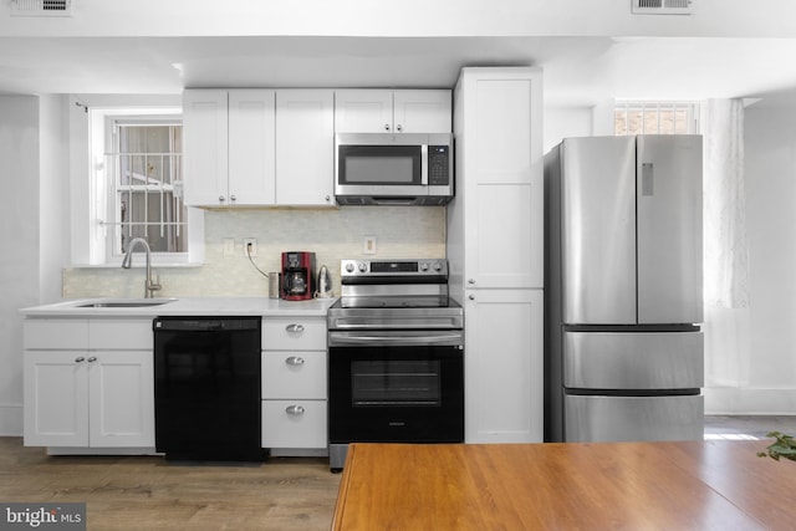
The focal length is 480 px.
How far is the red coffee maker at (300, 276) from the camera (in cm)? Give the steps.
Edges: (298, 251), (298, 300)
Actual size ≈ 32.7 cm
Size in the image = 300 − 251 = 49 px
Distance = focal length × actual size / size in the image = 480 × 32.7 / 49 = 320.3 cm
